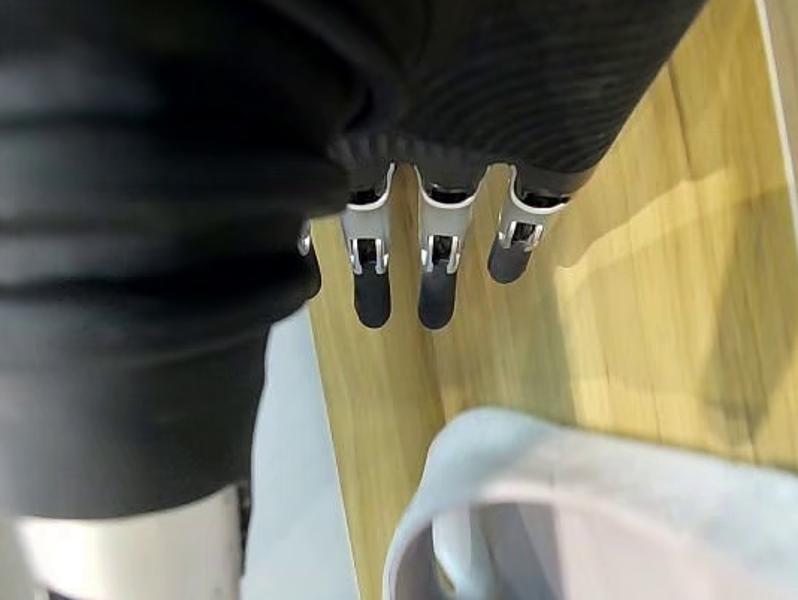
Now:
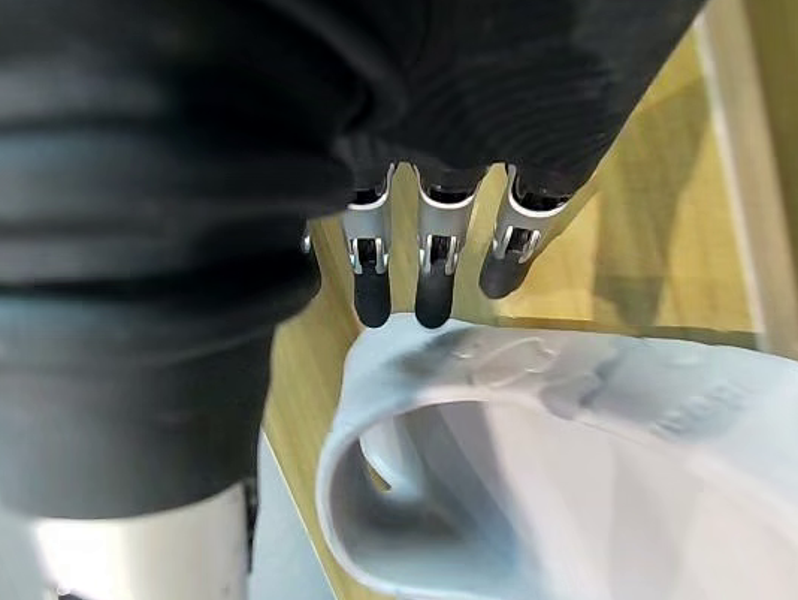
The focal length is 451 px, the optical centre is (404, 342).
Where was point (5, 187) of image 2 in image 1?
on the gripper
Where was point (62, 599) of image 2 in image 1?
on the gripper
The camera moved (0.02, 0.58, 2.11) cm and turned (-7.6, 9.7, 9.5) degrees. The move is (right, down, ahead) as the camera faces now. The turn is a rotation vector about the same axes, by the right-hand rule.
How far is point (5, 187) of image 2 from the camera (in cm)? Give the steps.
Same point in image 1: it moves with the camera, so can't triangulate
Depth by eye ~ 3.7 cm
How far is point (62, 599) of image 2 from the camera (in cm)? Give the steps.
Same point in image 1: it moves with the camera, so can't triangulate
Depth by eye ~ 5.1 cm
